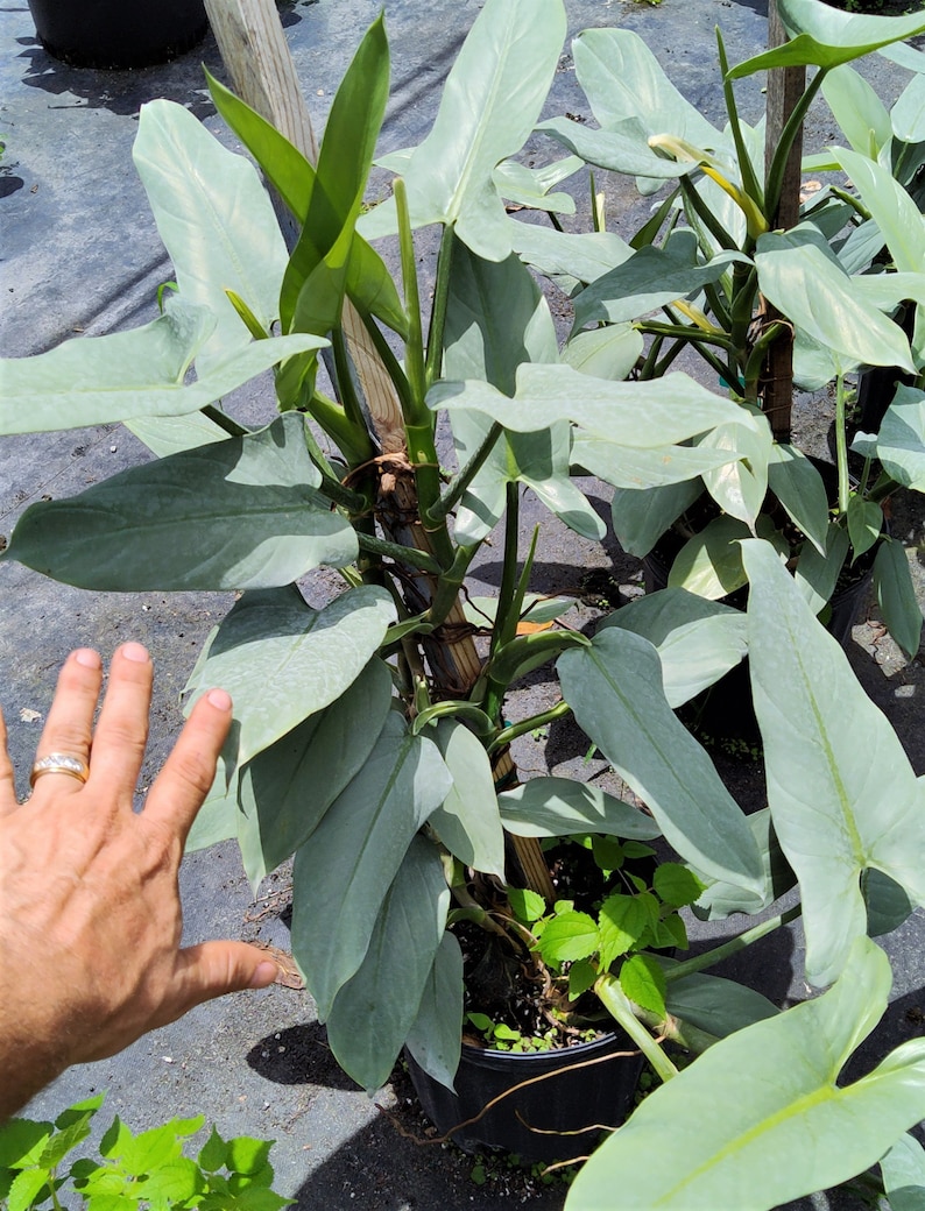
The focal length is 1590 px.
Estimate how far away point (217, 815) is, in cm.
175.4
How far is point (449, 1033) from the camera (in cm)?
171.3
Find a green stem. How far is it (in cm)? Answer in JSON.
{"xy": [410, 296], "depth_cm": 150.4}
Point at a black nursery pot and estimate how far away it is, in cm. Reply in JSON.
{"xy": [534, 1102], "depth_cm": 189.4}
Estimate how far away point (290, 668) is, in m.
1.409
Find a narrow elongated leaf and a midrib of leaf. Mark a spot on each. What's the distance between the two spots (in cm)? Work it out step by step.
Narrow elongated leaf: pixel (594, 404), depth: about 130.2 cm
Midrib of leaf: pixel (479, 132), depth: about 158.3 cm
Gap in the image plane: about 32.0 cm
Depth gap = 158.3 - 130.2 = 28.1 cm
Total distance = sqrt(gap in the image plane^2 + depth gap^2) = sqrt(32.0^2 + 28.1^2) = 42.6 cm
